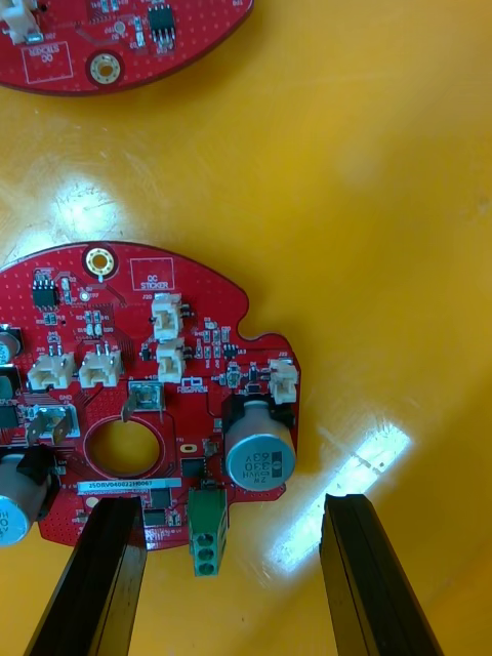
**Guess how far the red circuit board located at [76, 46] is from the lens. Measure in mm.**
81

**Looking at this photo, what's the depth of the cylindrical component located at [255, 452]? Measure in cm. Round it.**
9

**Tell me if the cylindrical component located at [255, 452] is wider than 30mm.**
No

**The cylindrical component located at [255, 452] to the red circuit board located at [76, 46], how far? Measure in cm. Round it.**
9

